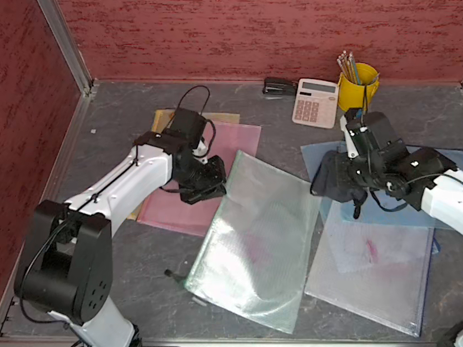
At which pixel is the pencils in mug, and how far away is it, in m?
(347, 62), 1.056 m
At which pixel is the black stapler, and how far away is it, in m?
(273, 87), 1.204 m
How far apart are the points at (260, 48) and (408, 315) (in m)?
0.76
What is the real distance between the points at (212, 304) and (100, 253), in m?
0.42
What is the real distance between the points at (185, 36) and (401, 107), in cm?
65.8
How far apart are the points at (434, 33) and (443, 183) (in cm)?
70.6
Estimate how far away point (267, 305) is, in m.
0.82
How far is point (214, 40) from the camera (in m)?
1.14
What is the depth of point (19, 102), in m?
0.94
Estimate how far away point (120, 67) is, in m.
1.23
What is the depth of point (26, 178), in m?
0.98
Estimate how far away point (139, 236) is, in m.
0.92
